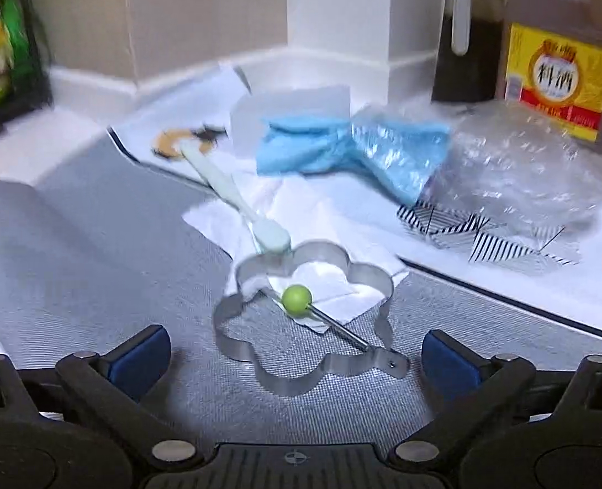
Out of the pale brush seen at (233, 191) and the translucent white container seen at (290, 107), the one further from the camera is the translucent white container.
The 3D distance between the crumpled blue wrapper seen at (344, 147) and pixel (500, 53) comes to 246 mm.
Between pixel (599, 164) and the dark sauce dispenser seen at (469, 42), the more distant from the lens is the dark sauce dispenser seen at (469, 42).
The straight-line distance between the translucent white container seen at (290, 107) and the pale brush seen at (233, 191) is 101 mm.
Between the green-knobbed handle seen at (296, 297) and the dark sauce dispenser seen at (469, 42), the distance is 353 mm.
Between the green-knobbed handle seen at (296, 297) and the crumpled blue wrapper seen at (344, 147), the one lying at greater depth is the crumpled blue wrapper.
